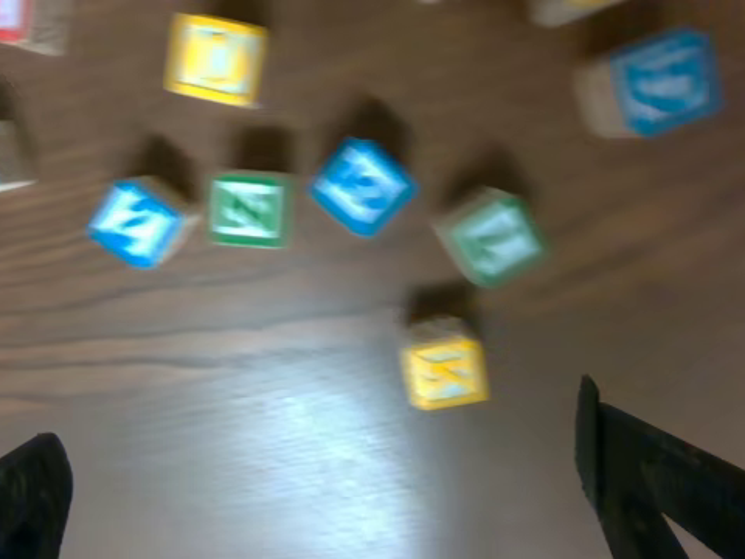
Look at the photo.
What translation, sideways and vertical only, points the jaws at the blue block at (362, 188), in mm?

22 to the right / 19 up

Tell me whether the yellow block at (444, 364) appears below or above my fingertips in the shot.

above

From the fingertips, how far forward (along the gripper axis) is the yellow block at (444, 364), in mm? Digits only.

116

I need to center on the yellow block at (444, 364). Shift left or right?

right

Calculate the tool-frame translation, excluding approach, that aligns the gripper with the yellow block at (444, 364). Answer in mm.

60 to the right / 57 down

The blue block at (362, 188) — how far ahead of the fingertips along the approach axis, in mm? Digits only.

130

